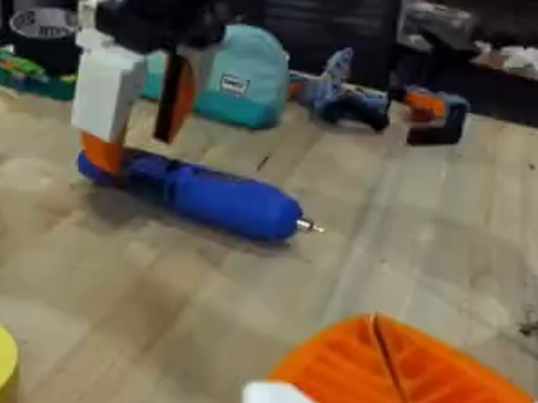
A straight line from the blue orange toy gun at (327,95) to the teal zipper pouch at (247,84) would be 11.0 centimeters long.
